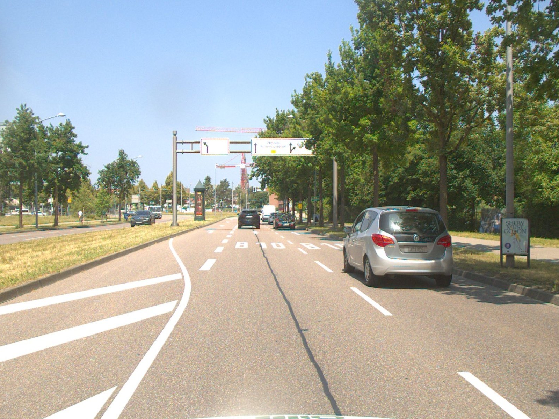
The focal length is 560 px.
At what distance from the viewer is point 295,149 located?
43446mm

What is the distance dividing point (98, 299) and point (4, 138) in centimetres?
4369

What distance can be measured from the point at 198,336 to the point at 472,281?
770cm

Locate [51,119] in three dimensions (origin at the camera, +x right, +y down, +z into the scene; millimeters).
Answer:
(-21444, -8048, 52590)

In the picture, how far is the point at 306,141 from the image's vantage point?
3868 centimetres

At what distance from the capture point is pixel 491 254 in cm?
1815

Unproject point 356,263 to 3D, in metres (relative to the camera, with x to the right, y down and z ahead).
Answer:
(1.79, 1.20, 13.24)

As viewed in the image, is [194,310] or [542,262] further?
[542,262]

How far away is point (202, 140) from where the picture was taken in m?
43.0

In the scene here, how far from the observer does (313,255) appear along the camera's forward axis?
19.4m

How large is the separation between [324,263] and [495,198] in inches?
1059

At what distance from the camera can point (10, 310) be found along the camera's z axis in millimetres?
8271

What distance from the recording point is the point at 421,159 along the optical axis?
158 feet

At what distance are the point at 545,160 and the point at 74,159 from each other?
4485 centimetres

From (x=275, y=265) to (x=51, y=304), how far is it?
7.77 metres

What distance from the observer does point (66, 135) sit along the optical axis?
5709 cm

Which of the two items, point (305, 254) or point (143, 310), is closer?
point (143, 310)

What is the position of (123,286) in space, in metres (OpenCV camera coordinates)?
(-3.06, 1.45, 11.06)

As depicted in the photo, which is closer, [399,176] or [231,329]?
[231,329]

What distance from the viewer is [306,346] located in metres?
6.40

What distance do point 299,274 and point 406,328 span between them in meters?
6.12

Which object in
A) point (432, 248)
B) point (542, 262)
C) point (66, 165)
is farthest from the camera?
point (66, 165)

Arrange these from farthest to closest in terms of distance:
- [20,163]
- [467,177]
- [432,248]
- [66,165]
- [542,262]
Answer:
[66,165], [20,163], [467,177], [542,262], [432,248]
